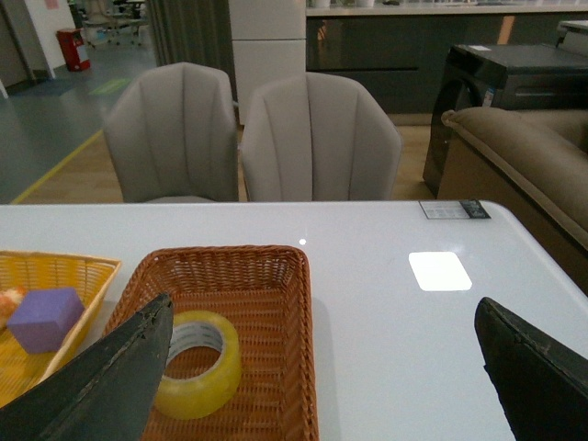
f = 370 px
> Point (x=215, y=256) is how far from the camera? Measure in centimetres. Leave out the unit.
54.4
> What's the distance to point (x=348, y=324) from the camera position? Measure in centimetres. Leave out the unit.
51.9
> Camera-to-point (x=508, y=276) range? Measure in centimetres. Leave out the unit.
62.6
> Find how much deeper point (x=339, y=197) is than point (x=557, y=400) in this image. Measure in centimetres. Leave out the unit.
108.5
